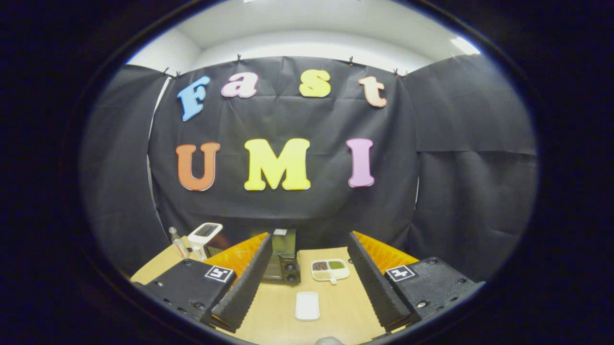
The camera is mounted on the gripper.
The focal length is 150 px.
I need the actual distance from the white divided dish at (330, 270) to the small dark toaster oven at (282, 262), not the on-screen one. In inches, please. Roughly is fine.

11

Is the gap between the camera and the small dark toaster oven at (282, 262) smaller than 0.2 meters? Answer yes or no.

no

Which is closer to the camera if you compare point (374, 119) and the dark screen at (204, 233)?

dark screen at (204, 233)

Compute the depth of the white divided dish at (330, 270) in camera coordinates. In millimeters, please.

539

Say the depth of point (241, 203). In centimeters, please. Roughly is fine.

75

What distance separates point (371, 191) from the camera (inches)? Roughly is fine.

33

